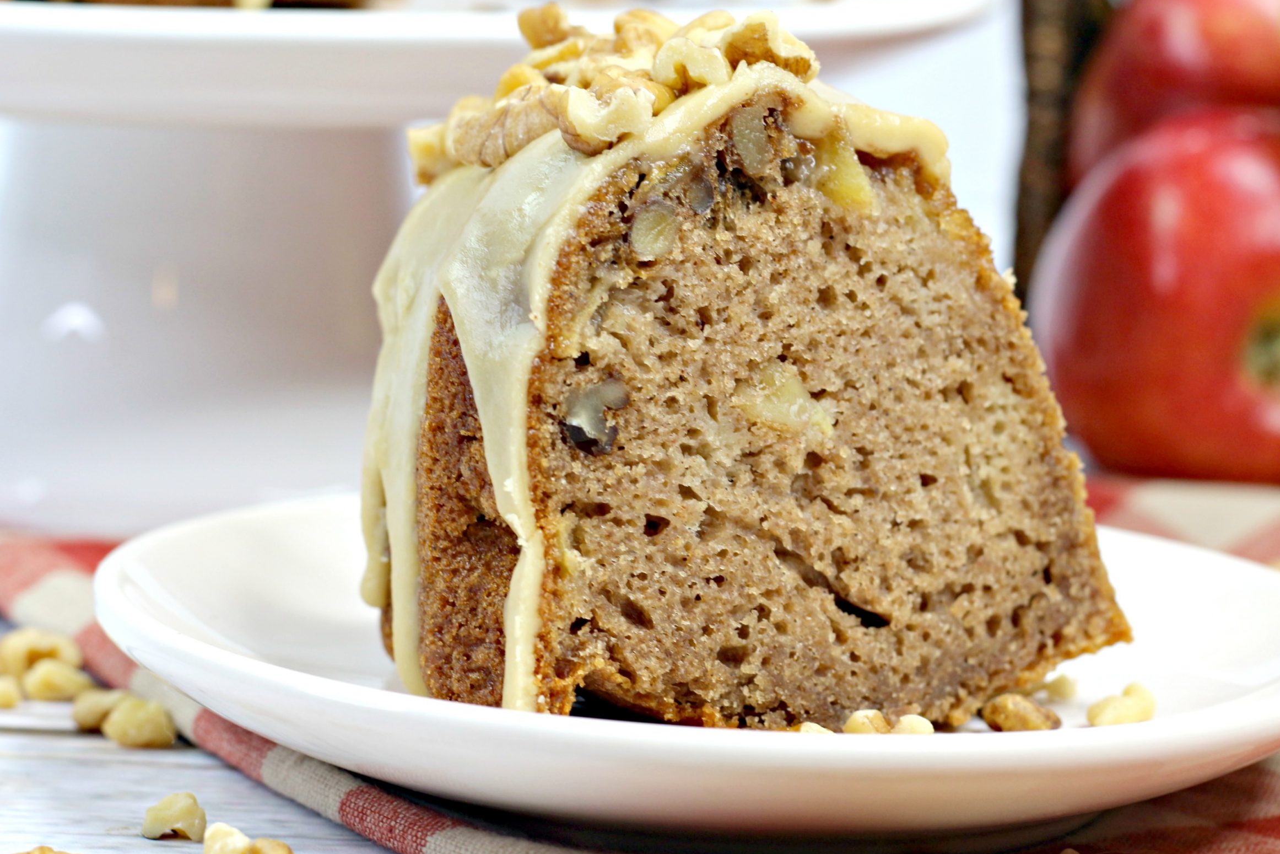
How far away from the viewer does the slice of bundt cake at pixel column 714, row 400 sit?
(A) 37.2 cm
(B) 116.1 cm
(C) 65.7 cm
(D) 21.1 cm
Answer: (A) 37.2 cm
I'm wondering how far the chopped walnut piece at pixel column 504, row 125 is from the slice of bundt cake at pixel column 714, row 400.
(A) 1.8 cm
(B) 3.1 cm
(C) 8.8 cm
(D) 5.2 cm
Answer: (D) 5.2 cm
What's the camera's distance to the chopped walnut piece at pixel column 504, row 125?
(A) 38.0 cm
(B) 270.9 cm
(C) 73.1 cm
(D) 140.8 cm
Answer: (A) 38.0 cm
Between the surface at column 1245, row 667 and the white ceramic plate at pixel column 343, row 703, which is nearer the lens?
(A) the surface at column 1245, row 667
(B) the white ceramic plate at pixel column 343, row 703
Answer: (B) the white ceramic plate at pixel column 343, row 703
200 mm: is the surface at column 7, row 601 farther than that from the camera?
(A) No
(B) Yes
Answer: (B) Yes
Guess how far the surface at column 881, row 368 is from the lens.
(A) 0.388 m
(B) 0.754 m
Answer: (A) 0.388 m
